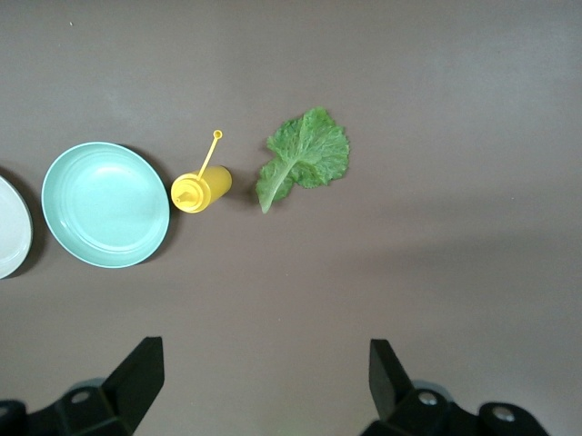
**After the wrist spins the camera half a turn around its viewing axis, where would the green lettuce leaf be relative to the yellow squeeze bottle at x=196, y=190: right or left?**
left

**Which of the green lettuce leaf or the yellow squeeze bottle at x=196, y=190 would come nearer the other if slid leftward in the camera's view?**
the green lettuce leaf

